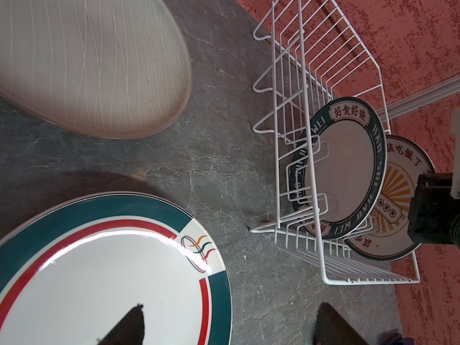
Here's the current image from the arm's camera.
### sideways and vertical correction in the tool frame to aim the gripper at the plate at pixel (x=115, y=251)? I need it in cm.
You'd move 9.7 centimetres to the left and 4.4 centimetres down.

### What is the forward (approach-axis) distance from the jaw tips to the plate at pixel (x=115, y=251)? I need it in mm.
86 millimetres.

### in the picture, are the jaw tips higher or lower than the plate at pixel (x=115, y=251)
In the picture, the jaw tips appear lower than the plate at pixel (x=115, y=251).

